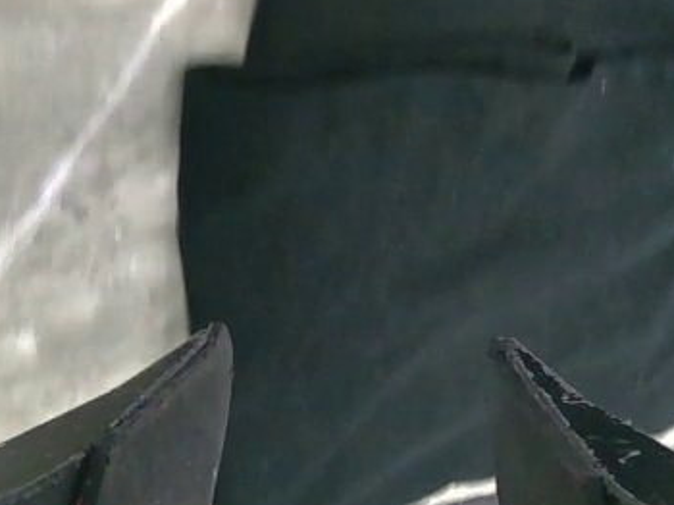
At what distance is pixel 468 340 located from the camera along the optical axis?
0.927 ft

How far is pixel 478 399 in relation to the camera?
12.01 inches

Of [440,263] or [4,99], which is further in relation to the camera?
[440,263]

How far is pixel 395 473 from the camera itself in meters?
0.298

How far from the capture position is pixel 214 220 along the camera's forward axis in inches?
8.23

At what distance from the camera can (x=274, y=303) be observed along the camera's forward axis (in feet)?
0.752

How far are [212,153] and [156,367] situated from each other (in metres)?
0.088

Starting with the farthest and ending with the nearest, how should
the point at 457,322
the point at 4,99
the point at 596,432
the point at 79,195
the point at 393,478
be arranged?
the point at 393,478, the point at 457,322, the point at 79,195, the point at 4,99, the point at 596,432

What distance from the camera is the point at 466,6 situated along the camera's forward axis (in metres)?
0.220

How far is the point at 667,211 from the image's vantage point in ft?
1.028

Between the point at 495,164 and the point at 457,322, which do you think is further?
the point at 457,322

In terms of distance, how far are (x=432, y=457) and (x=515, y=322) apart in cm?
6.6

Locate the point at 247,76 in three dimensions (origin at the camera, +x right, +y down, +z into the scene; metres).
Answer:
(-0.023, -0.045, 0.195)

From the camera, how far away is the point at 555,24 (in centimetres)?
24.3

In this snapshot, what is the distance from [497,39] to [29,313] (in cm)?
15.6

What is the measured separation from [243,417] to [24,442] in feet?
0.504

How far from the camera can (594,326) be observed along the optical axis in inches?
12.87

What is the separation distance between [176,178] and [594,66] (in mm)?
145

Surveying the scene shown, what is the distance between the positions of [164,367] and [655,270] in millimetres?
268

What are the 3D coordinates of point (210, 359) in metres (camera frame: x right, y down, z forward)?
(-0.021, 0.018, 0.131)

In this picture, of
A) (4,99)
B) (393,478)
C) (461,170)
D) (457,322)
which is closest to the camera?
(4,99)

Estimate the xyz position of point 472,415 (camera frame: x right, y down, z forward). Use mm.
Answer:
(56, 67, 309)
